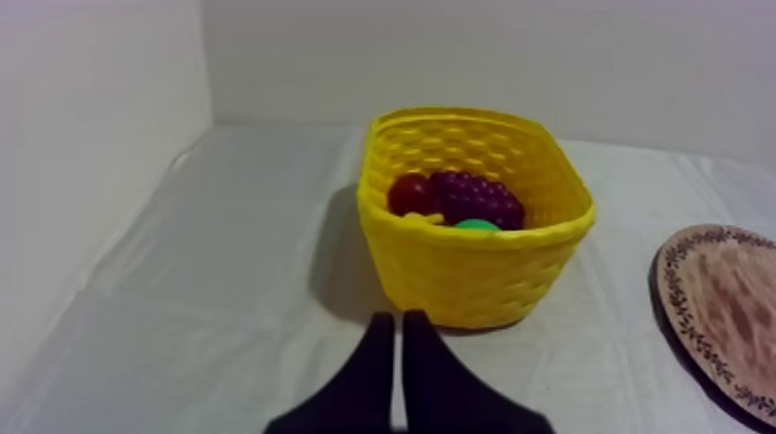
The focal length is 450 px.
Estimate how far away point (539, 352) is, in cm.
33.9
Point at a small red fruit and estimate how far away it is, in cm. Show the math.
Location: (410, 193)
Endpoints: (387, 195), (432, 193)
Apparent size = √((432 - 387)² + (195 - 193)²) = 45 px
Actual size ≈ 4.7 cm
Distance from the camera = focal length × actual size / apparent size = 450 × 4.7 / 45 = 47.0 cm
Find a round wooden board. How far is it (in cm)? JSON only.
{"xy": [693, 336], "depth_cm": 32.4}
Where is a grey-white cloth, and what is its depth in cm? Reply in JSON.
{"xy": [208, 289], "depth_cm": 40.0}
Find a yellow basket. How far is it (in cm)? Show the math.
Location: (462, 277)
Endpoints: (357, 206), (587, 232)
Apparent size = √((587 - 357)² + (232 - 206)²) = 231 px
Actual size ≈ 17.0 cm
Distance from the camera = focal length × actual size / apparent size = 450 × 17.0 / 231 = 33.1 cm
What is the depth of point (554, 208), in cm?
37.6
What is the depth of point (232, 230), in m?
0.475
